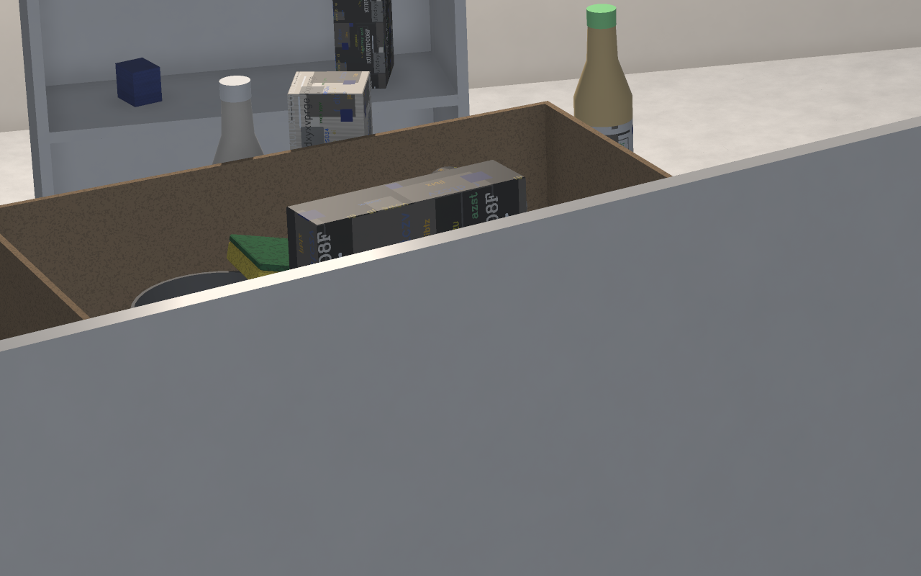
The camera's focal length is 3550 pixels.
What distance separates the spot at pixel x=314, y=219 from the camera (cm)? 284 centimetres
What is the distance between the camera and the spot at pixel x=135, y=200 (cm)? 333 centimetres
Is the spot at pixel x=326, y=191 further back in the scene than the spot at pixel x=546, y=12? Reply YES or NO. NO
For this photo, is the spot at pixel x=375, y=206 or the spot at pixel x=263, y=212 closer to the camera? the spot at pixel x=375, y=206
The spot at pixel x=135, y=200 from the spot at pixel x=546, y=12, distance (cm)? 317 centimetres
